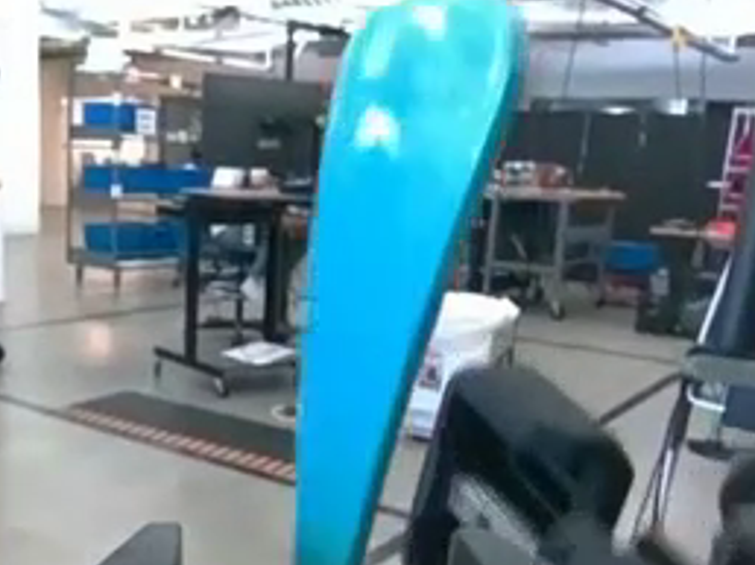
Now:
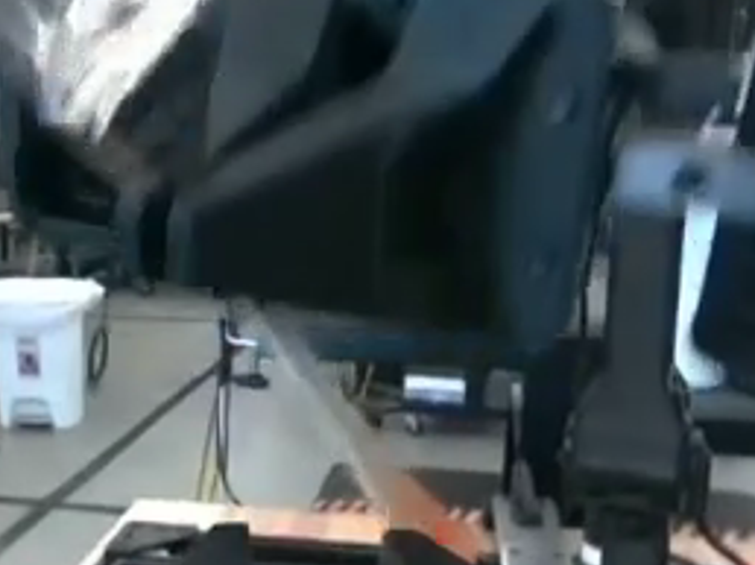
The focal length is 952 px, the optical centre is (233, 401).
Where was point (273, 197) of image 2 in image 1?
moved
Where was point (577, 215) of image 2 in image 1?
moved
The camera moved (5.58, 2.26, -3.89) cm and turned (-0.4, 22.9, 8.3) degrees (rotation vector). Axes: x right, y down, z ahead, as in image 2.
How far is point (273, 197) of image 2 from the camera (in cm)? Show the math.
In image 1: it moved, so can't triangulate
Depth by eye ≈ 12.2 cm
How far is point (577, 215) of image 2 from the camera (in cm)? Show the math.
In image 1: it moved, so can't triangulate
Depth by eye ≈ 14.9 cm
